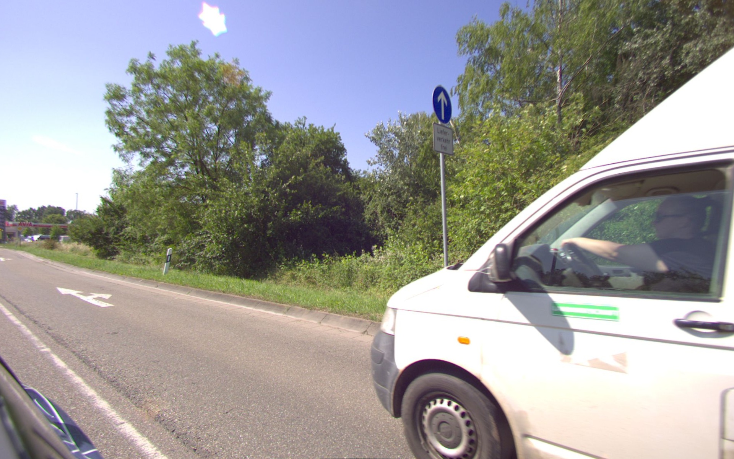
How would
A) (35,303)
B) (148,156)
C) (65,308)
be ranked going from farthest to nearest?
1. (148,156)
2. (35,303)
3. (65,308)

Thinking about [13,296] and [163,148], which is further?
[163,148]

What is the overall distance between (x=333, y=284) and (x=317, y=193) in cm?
917

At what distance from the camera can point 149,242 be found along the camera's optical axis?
2483 cm

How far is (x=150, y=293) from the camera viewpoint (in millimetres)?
10212

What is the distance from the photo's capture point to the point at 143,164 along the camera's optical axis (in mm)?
18258

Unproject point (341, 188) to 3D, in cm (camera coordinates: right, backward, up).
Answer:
(-107, -2063, 206)

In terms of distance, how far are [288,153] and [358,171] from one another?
1049 cm

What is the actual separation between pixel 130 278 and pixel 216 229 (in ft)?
11.3

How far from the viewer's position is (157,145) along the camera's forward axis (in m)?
16.1

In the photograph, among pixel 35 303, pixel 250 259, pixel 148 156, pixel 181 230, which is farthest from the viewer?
pixel 181 230

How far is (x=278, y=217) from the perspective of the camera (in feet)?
49.2

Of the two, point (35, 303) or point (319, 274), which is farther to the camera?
point (319, 274)

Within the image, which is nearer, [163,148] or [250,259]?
[250,259]

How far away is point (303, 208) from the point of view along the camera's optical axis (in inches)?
675

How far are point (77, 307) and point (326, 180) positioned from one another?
12757mm

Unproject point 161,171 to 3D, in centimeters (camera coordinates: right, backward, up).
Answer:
(-1017, -1945, 279)

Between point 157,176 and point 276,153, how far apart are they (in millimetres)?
5439

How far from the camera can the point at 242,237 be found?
13767 mm

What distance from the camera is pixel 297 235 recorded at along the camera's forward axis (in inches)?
746

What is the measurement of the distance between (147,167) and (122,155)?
259 centimetres

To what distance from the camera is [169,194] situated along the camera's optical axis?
17038 mm

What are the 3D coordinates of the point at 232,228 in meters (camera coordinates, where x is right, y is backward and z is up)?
(-4.95, -14.60, 0.00)
